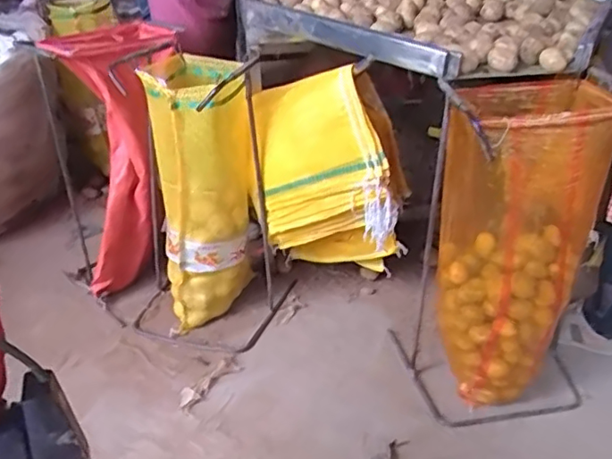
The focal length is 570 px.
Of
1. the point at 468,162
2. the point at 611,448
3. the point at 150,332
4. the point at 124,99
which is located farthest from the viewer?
the point at 150,332

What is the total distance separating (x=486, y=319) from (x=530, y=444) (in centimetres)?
30.0

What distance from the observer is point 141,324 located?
65.36 inches

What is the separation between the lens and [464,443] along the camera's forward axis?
4.109 ft

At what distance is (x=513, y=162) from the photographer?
1.057 meters

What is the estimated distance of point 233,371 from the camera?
148.9 cm

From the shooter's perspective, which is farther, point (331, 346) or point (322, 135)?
point (331, 346)

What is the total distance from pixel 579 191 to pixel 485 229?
8.04 inches

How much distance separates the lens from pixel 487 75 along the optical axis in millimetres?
1143

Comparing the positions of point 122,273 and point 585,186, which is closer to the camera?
point 585,186

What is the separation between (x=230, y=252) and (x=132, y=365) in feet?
1.380

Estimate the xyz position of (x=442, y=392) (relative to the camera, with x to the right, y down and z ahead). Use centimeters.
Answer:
(34.1, 40.7, 141.1)

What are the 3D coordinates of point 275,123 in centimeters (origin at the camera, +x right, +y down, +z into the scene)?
(-7.5, -26.4, 143.4)

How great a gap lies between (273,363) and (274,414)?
0.164 m

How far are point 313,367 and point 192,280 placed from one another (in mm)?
398

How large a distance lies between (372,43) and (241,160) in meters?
0.461

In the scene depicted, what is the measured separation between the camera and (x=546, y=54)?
3.701ft

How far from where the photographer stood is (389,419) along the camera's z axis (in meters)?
1.296

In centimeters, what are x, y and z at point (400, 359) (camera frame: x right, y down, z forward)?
(24.6, 33.8, 147.4)

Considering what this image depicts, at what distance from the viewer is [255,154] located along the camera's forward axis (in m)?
1.481

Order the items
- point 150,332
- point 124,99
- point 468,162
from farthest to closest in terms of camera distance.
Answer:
point 150,332, point 124,99, point 468,162

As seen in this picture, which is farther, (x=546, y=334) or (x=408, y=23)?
(x=408, y=23)

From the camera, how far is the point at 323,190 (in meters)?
1.390
